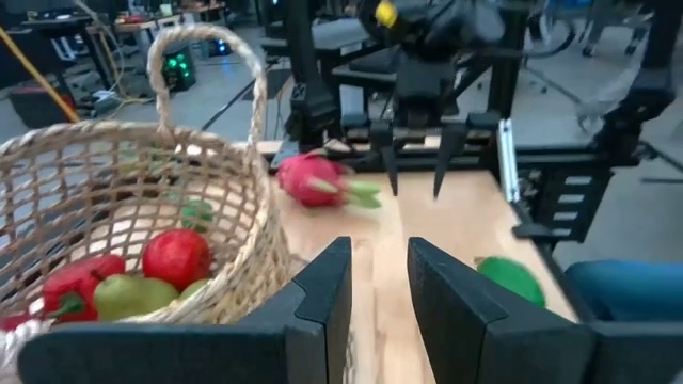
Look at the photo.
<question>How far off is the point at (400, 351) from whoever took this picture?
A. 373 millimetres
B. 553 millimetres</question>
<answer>A</answer>
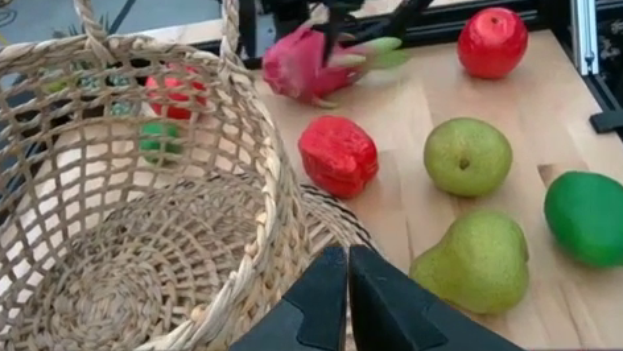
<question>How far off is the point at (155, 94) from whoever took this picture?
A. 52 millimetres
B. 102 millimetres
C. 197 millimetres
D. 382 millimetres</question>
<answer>D</answer>
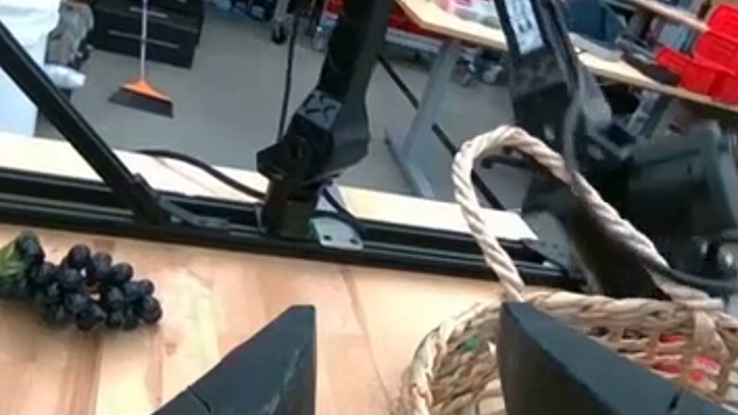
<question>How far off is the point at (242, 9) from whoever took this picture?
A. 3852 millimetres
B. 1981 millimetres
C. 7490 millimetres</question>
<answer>A</answer>
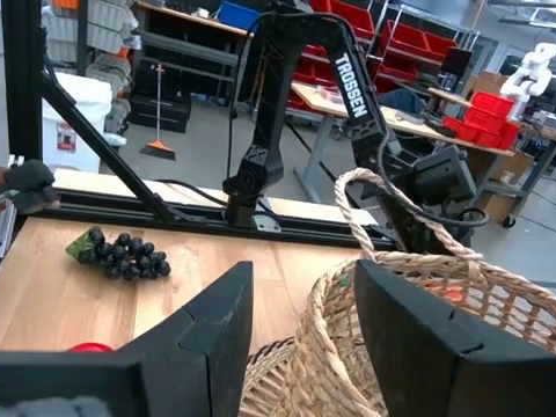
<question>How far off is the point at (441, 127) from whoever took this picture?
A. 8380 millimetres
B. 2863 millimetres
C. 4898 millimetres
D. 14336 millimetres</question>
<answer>B</answer>
